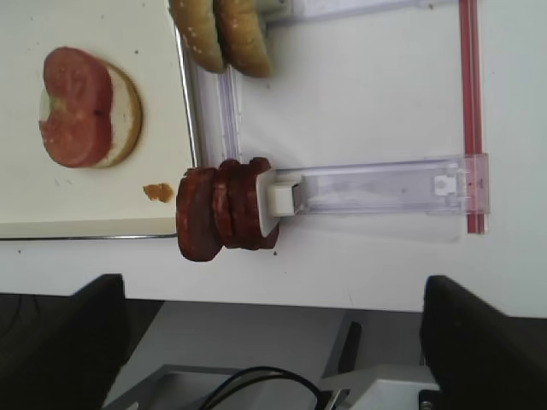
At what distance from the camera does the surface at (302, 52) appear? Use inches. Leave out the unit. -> 11.2
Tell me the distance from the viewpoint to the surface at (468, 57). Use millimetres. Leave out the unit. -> 257
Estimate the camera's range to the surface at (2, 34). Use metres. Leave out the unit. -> 0.353
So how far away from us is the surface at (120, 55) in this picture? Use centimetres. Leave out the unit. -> 32.3
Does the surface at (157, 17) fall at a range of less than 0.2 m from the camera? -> No.
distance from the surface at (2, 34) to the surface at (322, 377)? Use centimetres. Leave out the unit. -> 49.8
